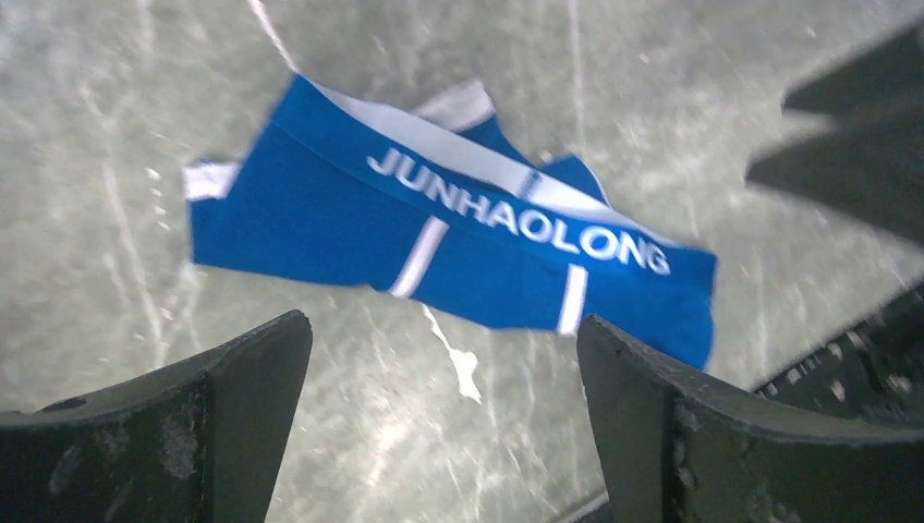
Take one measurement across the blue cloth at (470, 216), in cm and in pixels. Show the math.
True size ≈ 30.7 cm
Edge pixels: (241, 166), (713, 270)
Apparent size = √((713 − 241)² + (270 − 166)²) = 483 px
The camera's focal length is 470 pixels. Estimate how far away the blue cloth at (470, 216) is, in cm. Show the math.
Depth = focal length × true size ÷ apparent size = 470 × 30.7 ÷ 483 = 29.9 cm
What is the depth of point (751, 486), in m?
0.061
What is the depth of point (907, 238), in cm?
16.3
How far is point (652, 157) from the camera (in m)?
0.323
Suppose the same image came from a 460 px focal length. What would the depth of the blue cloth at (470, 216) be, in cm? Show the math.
Depth = focal length × true size ÷ apparent size = 460 × 30.7 ÷ 483 = 29.2 cm
